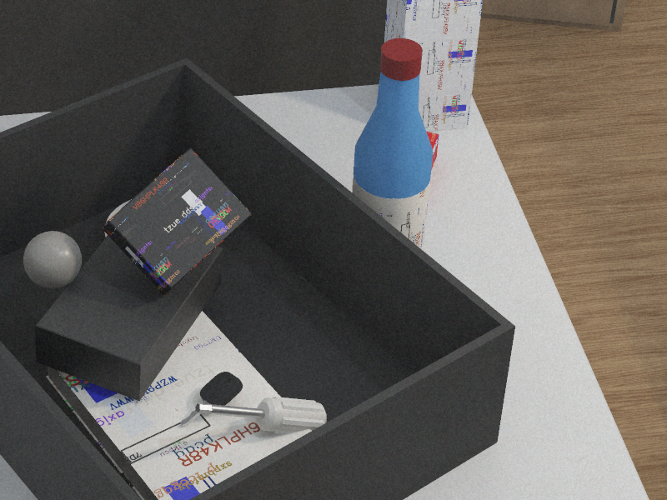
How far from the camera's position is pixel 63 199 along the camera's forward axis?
4.406 feet

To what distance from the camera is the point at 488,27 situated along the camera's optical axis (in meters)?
2.712

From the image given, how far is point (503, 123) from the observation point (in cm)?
251.0

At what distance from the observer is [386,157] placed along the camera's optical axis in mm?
1213

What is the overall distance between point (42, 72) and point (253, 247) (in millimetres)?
417

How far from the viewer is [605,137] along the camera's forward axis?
2494 mm

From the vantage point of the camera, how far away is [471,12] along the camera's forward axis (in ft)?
4.627

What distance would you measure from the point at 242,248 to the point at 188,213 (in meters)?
0.158

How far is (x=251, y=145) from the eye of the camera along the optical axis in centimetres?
131.0

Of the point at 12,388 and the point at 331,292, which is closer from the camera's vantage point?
the point at 12,388

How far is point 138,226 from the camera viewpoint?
3.893 ft

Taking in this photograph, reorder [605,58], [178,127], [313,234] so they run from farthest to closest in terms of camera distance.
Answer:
[605,58], [178,127], [313,234]

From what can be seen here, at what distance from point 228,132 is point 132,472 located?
1.052 ft

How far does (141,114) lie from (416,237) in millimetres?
259

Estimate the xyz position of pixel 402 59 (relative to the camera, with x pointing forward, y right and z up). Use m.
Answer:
(1.169, 0.050, 0.137)

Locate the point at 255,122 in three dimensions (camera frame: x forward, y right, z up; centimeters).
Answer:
(129.1, -6.2, 10.2)

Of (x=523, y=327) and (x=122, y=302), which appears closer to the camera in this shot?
(x=122, y=302)

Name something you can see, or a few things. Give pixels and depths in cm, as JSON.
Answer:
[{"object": "box", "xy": [122, 321], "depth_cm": 118.6}]
